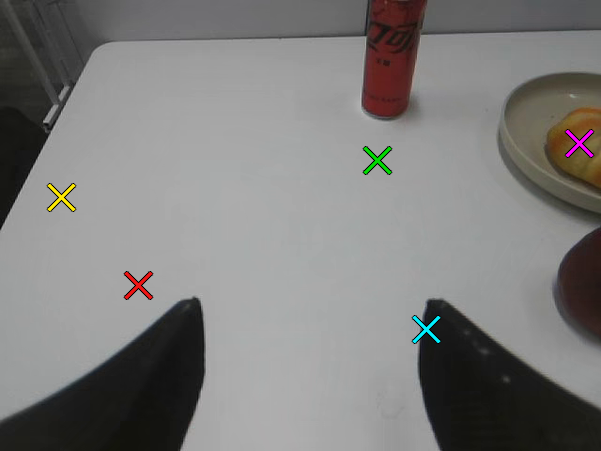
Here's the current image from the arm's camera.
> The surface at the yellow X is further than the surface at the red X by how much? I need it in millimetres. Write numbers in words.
Seventy-seven millimetres.
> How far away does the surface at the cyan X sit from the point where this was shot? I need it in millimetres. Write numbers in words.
One hundred twelve millimetres.
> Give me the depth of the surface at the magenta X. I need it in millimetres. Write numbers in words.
Four hundred forty-six millimetres.
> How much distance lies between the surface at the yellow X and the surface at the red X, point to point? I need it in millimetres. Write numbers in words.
One hundred fifty-five millimetres.
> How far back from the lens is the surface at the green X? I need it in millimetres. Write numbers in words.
Five hundred eleven millimetres.
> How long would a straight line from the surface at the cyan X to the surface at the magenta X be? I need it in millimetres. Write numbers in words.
Four hundred twenty millimetres.
